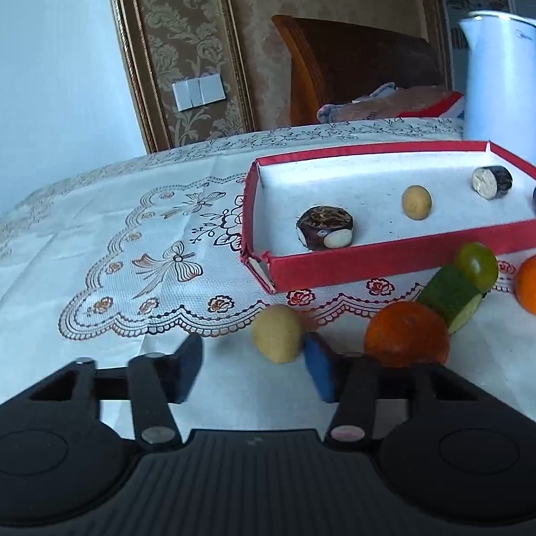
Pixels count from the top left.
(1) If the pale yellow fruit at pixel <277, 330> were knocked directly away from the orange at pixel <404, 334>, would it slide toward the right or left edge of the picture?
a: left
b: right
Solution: a
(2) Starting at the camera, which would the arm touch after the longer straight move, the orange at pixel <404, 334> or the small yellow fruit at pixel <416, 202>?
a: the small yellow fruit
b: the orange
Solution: a
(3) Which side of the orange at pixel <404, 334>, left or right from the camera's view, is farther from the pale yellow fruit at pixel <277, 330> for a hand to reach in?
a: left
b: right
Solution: b
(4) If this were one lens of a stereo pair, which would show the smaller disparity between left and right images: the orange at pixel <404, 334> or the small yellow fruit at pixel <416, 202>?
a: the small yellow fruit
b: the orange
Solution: a
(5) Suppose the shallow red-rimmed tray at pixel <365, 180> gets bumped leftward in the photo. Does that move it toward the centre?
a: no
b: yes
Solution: b
